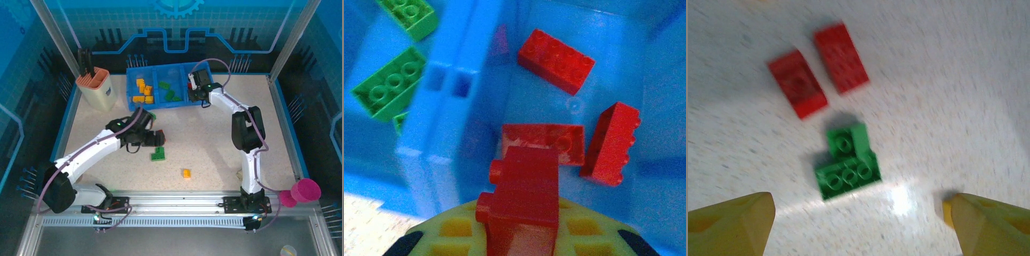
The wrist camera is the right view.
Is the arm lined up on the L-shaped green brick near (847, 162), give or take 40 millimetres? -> No.
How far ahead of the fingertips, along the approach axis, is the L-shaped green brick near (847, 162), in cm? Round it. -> 10 centimetres.
